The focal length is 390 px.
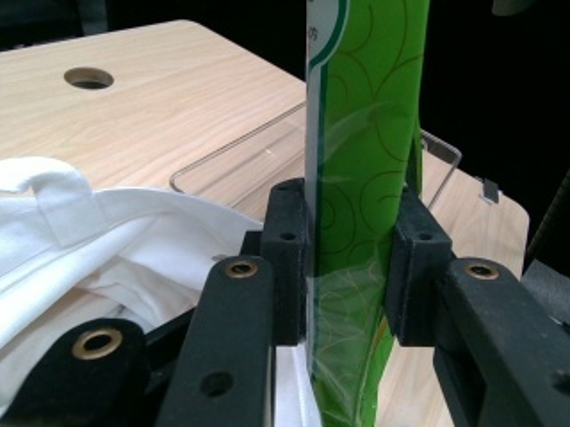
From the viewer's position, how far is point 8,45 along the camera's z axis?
3.023 feet

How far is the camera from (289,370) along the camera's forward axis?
20.2 cm

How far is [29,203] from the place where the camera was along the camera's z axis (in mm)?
194

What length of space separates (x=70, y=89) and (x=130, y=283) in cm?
28.8

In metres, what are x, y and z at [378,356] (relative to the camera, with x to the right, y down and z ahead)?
(0.026, 0.040, 0.106)

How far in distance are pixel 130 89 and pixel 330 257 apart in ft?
1.436

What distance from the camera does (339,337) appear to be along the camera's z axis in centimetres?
9.7

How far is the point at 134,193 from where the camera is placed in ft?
0.674

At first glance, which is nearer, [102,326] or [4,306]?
[102,326]

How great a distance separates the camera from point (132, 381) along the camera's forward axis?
5.9cm

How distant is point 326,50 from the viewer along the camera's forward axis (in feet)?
0.238

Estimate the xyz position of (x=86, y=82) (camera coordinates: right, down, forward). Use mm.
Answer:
(-221, -146, 447)

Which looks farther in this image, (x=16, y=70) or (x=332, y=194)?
(x=16, y=70)

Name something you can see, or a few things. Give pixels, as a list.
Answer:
- green film (367, 134)

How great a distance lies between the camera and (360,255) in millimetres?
89

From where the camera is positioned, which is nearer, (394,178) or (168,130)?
(394,178)

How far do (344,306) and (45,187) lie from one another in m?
0.159

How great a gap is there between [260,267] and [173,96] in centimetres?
43.6
